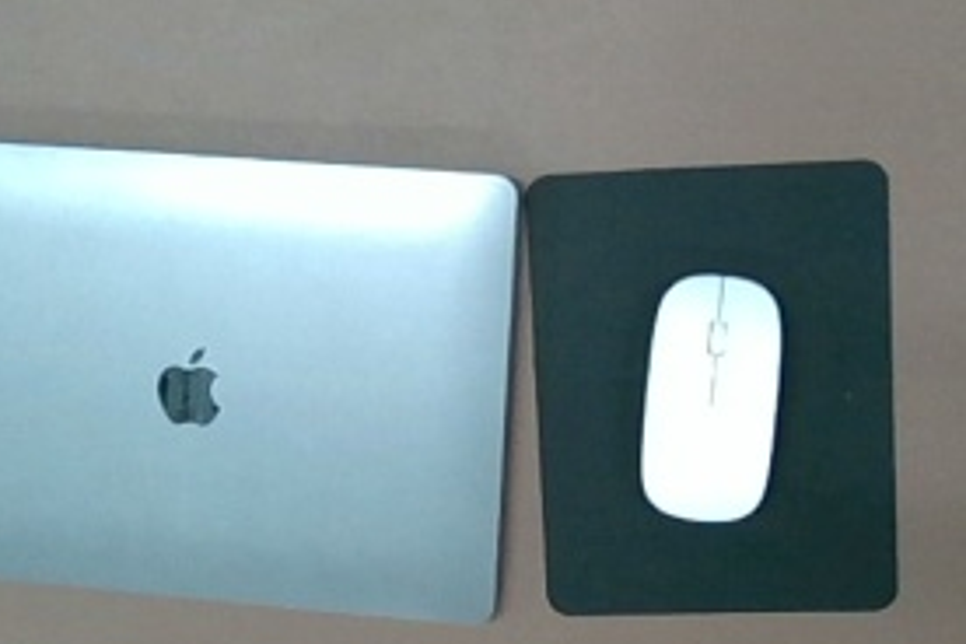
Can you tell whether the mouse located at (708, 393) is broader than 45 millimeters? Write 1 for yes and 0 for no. 1
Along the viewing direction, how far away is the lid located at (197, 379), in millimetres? 642 millimeters
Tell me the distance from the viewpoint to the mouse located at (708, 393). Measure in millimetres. 617 millimeters
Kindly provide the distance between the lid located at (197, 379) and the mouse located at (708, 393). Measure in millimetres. 241 millimeters
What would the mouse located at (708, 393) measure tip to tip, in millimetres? 113 millimeters
